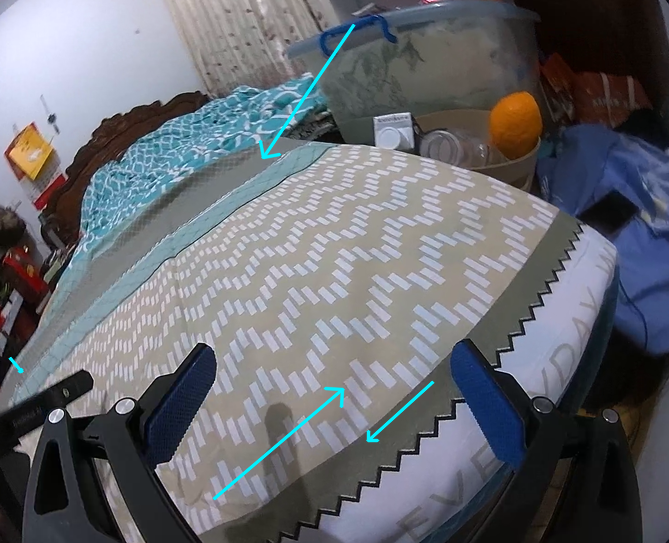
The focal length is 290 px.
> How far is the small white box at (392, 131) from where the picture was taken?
It's 27.7 centimetres away.
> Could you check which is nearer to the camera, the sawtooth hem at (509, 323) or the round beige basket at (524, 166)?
Looks like the sawtooth hem.
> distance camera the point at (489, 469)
Estimated at 7.7 centimetres.
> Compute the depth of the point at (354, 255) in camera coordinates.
It's roughly 18.3 centimetres from the lens.
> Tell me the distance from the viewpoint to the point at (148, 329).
It's roughly 20.7 centimetres from the lens.
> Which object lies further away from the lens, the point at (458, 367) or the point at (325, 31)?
The point at (325, 31) is more distant.
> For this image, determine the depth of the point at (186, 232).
Maybe 33.4 centimetres.
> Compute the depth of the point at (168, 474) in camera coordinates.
I'd estimate 10.7 centimetres.
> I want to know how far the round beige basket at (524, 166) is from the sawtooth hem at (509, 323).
My estimate is 21.2 centimetres.
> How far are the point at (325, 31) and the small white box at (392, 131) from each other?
Roughly 28.9 centimetres in a straight line.
